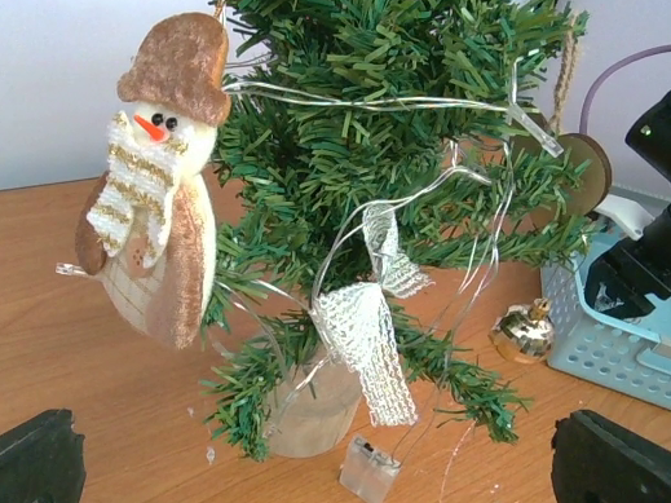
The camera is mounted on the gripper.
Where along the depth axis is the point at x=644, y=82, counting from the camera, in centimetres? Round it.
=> Approximately 78 centimetres.
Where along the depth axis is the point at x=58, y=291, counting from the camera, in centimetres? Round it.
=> Approximately 44 centimetres.
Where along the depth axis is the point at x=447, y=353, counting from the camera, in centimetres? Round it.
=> Approximately 25 centimetres.
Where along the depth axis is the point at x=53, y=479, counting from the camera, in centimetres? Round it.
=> Approximately 8 centimetres.
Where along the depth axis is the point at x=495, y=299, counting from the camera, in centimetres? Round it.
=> Approximately 56 centimetres.
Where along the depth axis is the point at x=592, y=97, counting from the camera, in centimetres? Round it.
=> Approximately 83 centimetres.
